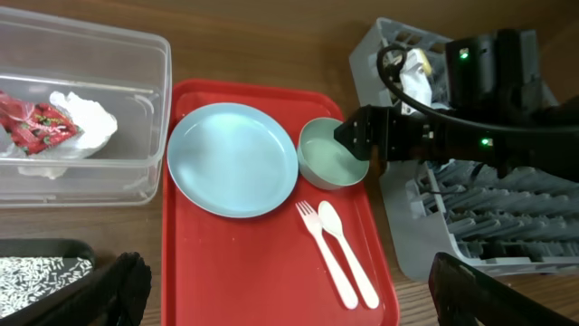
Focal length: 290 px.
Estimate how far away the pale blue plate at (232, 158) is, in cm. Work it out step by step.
Actual size: about 18.5 cm
Opposite edges: (167, 160), (297, 160)
Apparent size = 297 - 167 = 130 px
Depth = focal length * actual size / apparent size = 290 * 18.5 / 130 = 41.3 cm
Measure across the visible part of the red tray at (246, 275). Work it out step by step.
Actual size: about 29.8 cm
Opposite edges: (163, 245), (380, 245)
Apparent size = 380 - 163 = 217 px
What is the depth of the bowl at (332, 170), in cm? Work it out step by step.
Actual size: about 11.6 cm
Opposite edges: (305, 124), (347, 186)
Apparent size = sqrt((347 - 305)^2 + (186 - 124)^2) = 75 px
Depth = focal length * actual size / apparent size = 290 * 11.6 / 75 = 44.9 cm
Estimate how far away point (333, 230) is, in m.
0.423
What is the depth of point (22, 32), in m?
0.336
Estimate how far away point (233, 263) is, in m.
0.364
